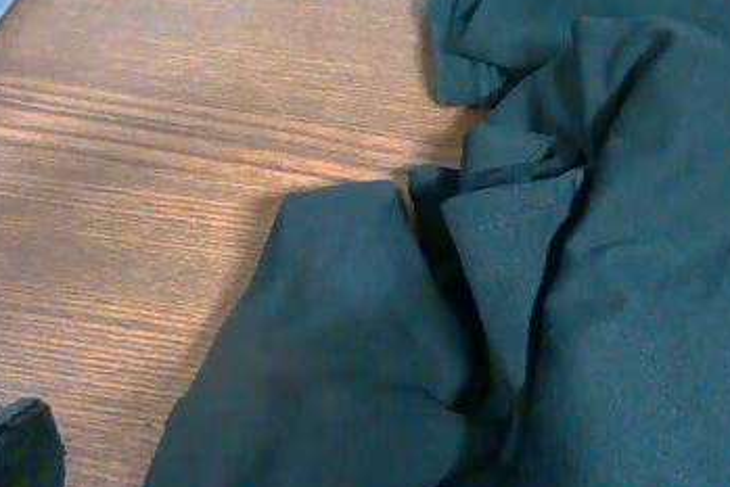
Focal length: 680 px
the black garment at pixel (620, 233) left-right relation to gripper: right
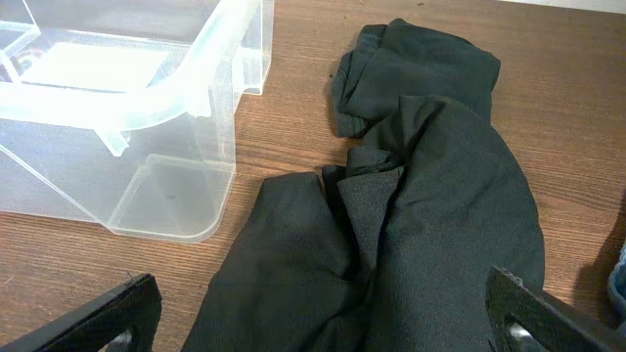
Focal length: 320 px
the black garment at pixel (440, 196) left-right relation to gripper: right
